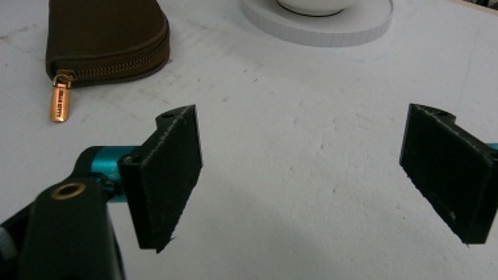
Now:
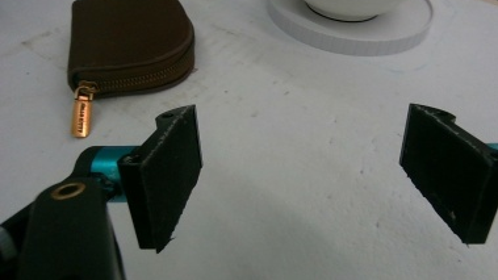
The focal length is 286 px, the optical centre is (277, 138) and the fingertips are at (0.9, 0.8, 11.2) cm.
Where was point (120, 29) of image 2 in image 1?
[96, 22]
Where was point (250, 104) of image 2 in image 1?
[221, 90]
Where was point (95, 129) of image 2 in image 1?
[74, 114]
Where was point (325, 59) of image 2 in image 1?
[292, 50]
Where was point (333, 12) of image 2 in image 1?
[301, 7]
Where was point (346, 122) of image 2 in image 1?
[310, 105]
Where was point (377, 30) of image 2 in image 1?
[342, 23]
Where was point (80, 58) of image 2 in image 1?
[58, 48]
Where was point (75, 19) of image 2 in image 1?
[52, 13]
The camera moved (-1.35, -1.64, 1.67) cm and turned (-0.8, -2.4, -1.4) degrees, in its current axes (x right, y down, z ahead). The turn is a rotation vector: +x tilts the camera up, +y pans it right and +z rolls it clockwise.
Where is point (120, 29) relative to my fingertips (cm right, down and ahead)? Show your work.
Same point in image 1: (96, 22)
Lens distortion: small
Without the rotation = (96, 22) rotated by (0.8, 2.4, 1.4) degrees = (114, 16)
Disparity in y = 16 - 29 = -13 px
Pixels from centre = 16 - 138 = -122 px
Depth = (focal length * move down - pixels from centre * move ahead) / disparity = (286 * (-1.64) - (-122) * 1.67) / (-13) = (-469.04 - (-203.74)) / (-13) = -265.3 / (-13) = 20.4 cm
Right of the camera ≈ -11.3 cm
Down from the camera ≈ -7.9 cm
From the fingertips = (right, down, depth) - fingertips = (-11.3, -7.9, 20.4) - (0.9, 0.8, 11.2) = (-12.2, -8.7, 9.2) cm
Between the fingers? no
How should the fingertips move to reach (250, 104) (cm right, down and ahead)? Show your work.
Same point in image 1: (221, 90)
Lens distortion: small
Without the rotation = (221, 90) rotated by (0.8, 2.4, 1.4) degrees = (234, 85)
Disparity in y = 85 - 104 = -19 px
Pixels from centre = 85 - 138 = -53 px
Depth = (focal length * move down - pixels from centre * move ahead) / disparity = (286 * (-1.64) - (-53) * 1.67) / (-19) = (-469.04 - (-88.51)) / (-19) = -380.53 / (-19) = 20.0 cm
Right of the camera = (x - centre x) * depth / focal length = (250 - 277) * 20.0 / 286 = -1.9 cm
Down from the camera = (y - centre y) * depth / focal length = (104 - 138) * 20.0 / 286 = -2.4 cm
From the fingertips = (right, down, depth) - fingertips = (-1.9, -2.4, 20.0) - (0.9, 0.8, 11.2) = (-2.8, -3.2, 8.8) cm
Between the fingers? no
